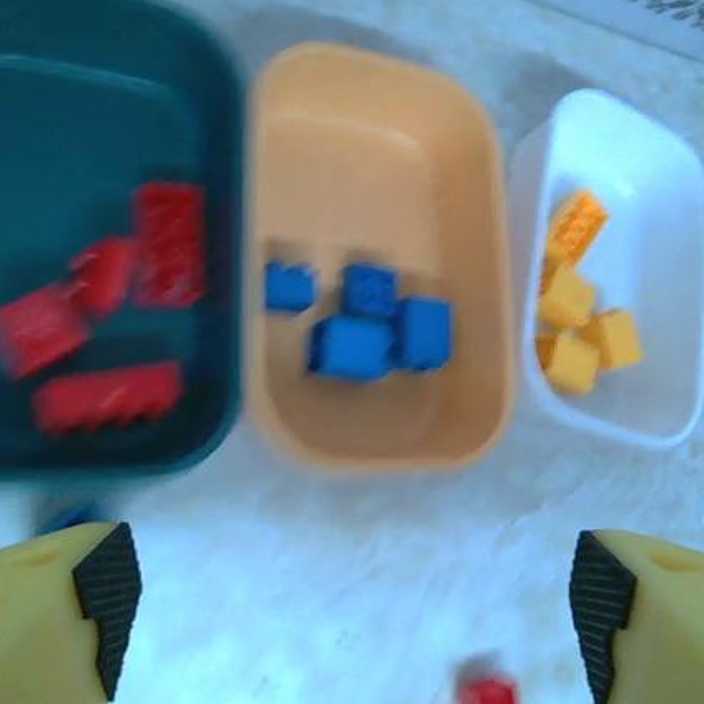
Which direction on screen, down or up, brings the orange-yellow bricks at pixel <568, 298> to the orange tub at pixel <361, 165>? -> up
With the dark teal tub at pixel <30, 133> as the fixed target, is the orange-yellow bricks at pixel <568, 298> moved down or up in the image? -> up
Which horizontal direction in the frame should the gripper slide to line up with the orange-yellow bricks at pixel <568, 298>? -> right
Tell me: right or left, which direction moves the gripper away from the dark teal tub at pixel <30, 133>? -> right
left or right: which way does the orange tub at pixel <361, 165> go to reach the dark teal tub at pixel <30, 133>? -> left
